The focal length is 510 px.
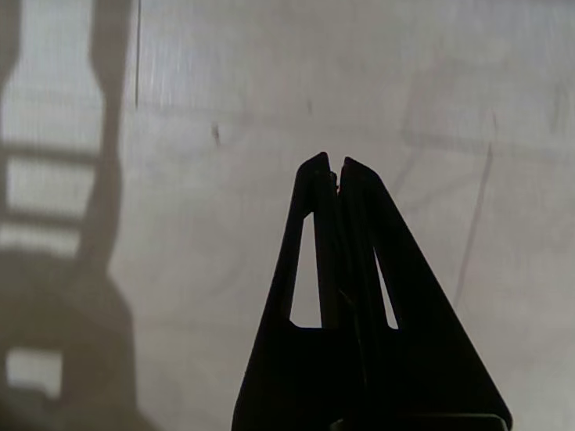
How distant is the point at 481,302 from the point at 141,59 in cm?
35.6

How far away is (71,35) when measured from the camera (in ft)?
1.254

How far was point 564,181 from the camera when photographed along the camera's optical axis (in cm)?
41.0

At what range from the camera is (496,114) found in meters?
0.393

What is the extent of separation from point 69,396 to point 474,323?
0.390m

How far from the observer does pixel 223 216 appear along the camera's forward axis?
1.409ft

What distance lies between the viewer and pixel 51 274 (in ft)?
1.482

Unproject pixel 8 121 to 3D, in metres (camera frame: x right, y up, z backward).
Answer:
(-0.228, 0.077, -0.406)

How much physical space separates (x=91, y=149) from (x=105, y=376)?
0.722 ft

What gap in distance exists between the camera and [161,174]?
41.8 cm

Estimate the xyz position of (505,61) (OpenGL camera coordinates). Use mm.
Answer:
(169, 120, -379)

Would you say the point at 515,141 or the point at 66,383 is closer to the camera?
the point at 515,141

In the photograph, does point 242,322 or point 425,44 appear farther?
point 242,322

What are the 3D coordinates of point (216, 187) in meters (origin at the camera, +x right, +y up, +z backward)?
(-0.060, 0.024, -0.421)

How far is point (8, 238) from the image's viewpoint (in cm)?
44.1

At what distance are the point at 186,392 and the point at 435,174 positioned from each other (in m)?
0.308

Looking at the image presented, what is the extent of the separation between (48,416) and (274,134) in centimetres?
35.9

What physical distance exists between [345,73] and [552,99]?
16.6 cm

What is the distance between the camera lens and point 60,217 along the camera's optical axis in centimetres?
43.3

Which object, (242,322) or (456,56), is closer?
(456,56)

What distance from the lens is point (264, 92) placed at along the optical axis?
39.3 centimetres
